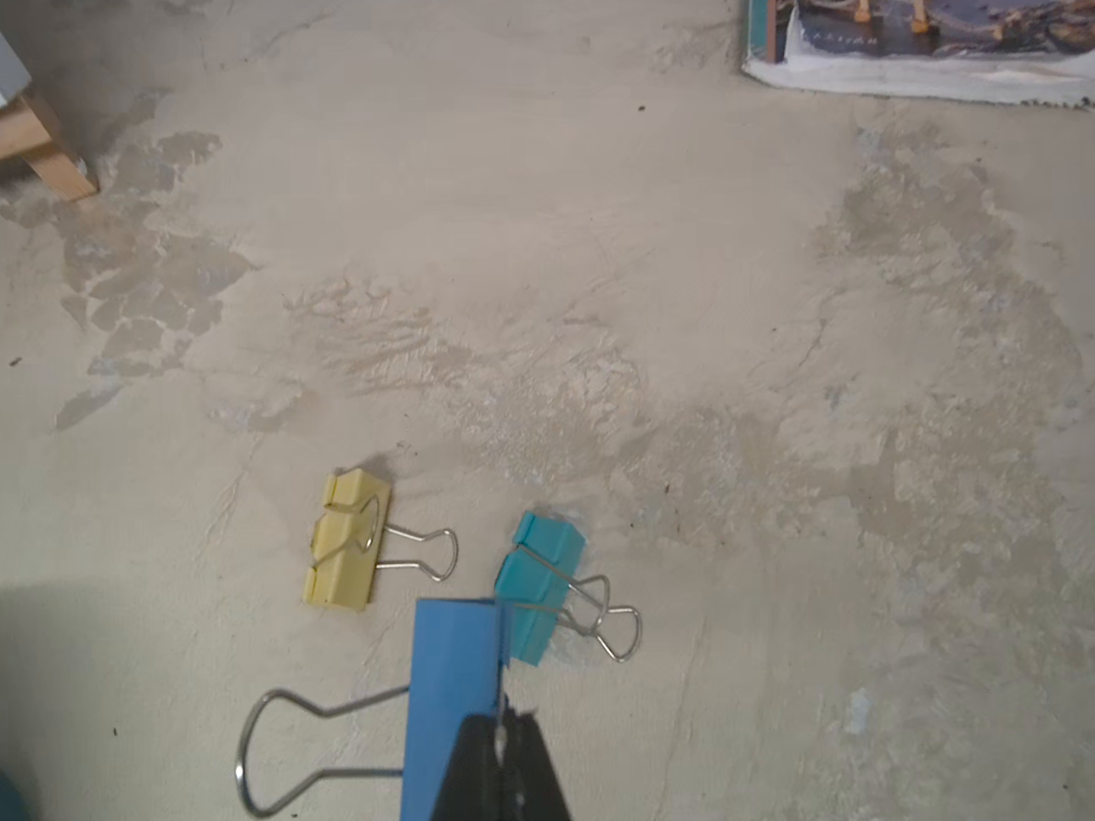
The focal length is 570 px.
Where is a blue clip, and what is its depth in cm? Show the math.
Location: (527, 582)
Opposite edges: (498, 574), (564, 599)
Apparent size = √((564 − 498)² + (599 − 574)²) = 71 px
Real size ≈ 2.8 cm
Distance from the camera = focal length × real size ÷ apparent size = 570 × 2.8 ÷ 71 = 22.5 cm
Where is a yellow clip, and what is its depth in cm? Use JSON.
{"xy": [347, 540], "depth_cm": 23.0}
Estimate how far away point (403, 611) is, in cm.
23.8
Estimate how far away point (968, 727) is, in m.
0.210
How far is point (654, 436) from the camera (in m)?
0.256
